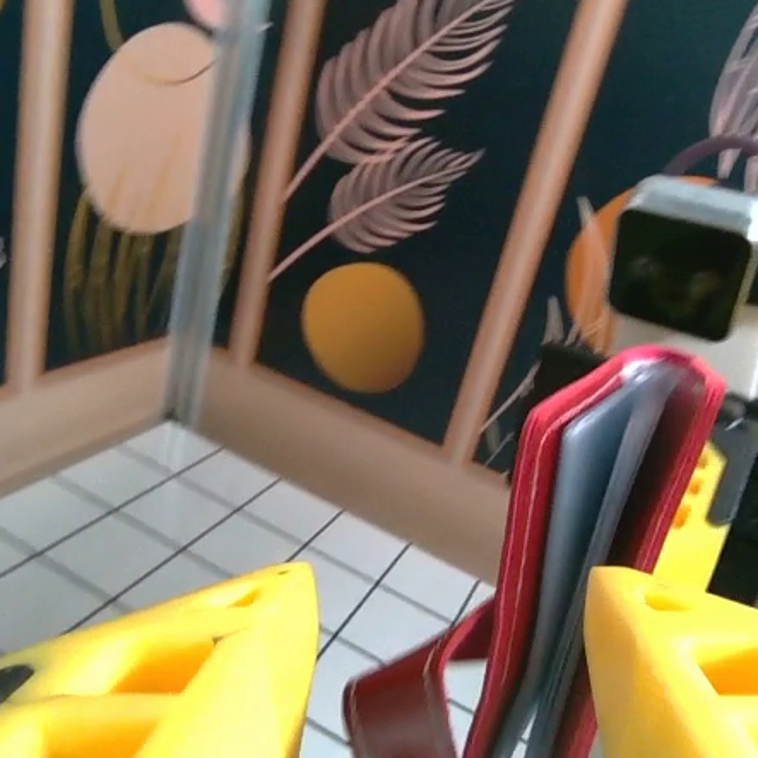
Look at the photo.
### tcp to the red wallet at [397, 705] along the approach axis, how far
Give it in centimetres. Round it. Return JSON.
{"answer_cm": 2}

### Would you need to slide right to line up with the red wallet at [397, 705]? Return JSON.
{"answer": false}

